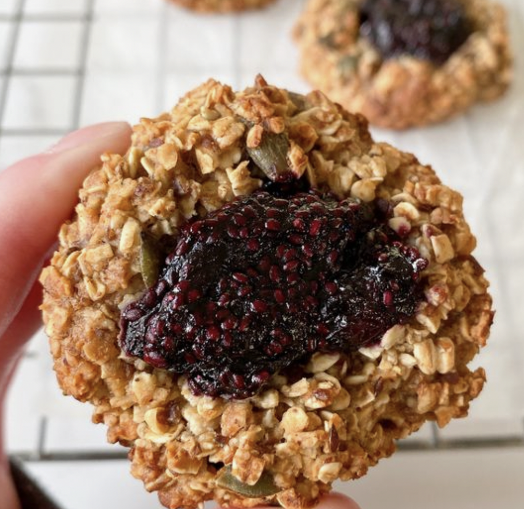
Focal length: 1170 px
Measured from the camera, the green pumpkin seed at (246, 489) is 174 mm away.
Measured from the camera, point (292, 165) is 181 mm away.
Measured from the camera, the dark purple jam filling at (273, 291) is 173 mm away.
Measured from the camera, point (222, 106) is 186 mm away.
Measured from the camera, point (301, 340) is 175 mm away.
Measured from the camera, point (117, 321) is 178 mm away.
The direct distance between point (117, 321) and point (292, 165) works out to 36 mm.
